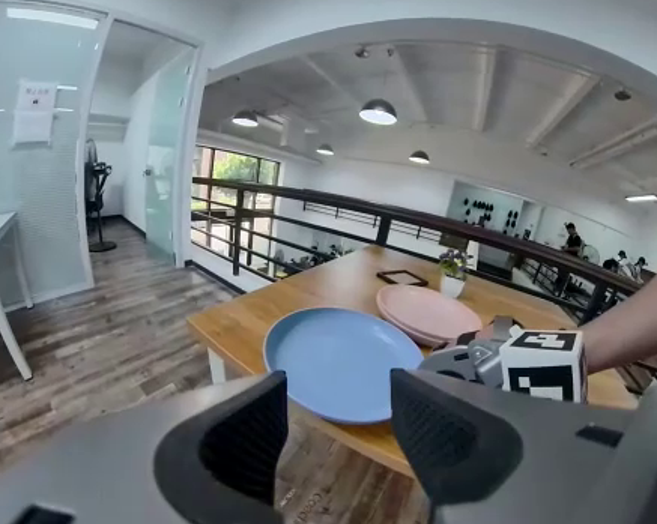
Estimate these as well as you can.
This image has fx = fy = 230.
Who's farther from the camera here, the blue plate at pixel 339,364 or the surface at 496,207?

the surface at 496,207

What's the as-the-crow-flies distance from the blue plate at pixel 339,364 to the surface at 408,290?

about 0.335 m

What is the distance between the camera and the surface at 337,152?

about 6.694 m

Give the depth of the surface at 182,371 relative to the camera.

about 1.059 m

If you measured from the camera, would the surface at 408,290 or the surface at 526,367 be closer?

the surface at 526,367

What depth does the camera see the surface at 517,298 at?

about 0.777 m

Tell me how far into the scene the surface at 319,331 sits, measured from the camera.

about 0.399 m

